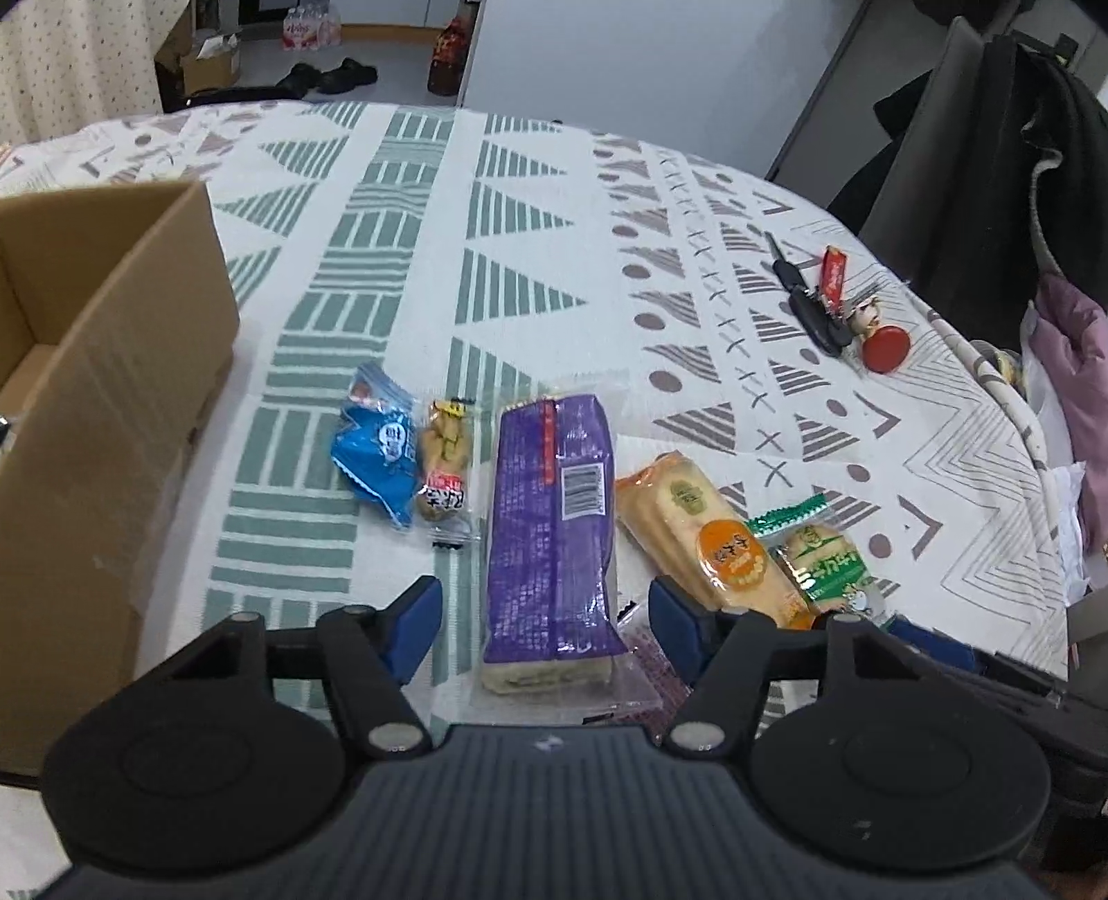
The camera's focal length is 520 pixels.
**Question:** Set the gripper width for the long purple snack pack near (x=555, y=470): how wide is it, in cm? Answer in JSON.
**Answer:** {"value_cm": 4.3}

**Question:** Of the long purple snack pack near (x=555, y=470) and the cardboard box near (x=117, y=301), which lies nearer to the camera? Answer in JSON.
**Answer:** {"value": "cardboard box"}

